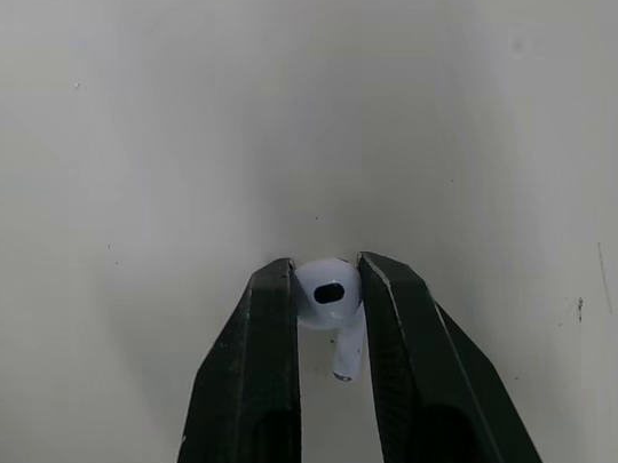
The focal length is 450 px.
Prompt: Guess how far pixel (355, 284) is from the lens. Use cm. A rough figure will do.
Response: 10

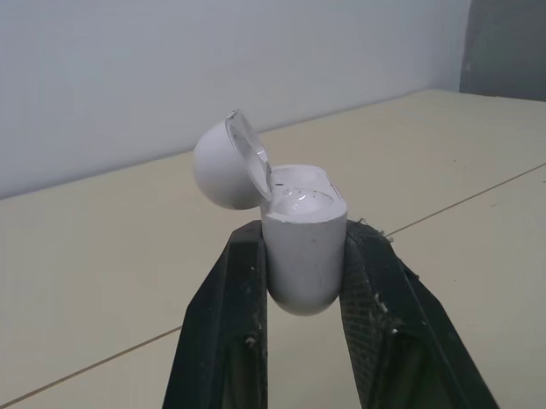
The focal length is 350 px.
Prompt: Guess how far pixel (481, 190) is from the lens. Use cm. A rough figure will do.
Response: 37

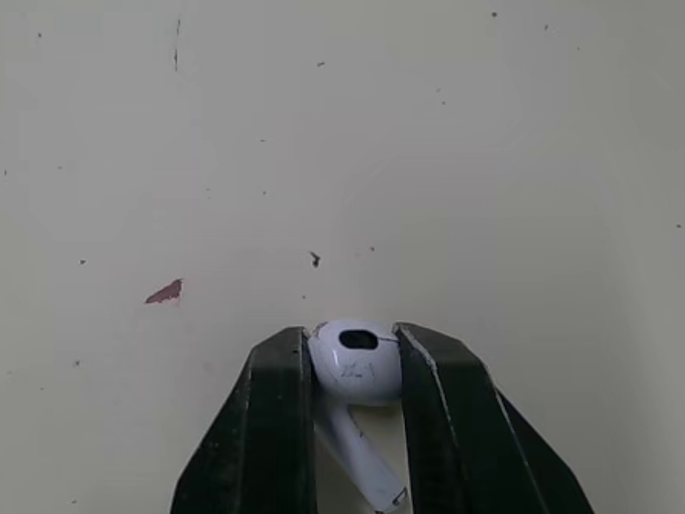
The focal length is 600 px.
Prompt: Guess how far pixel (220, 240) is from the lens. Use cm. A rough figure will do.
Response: 11

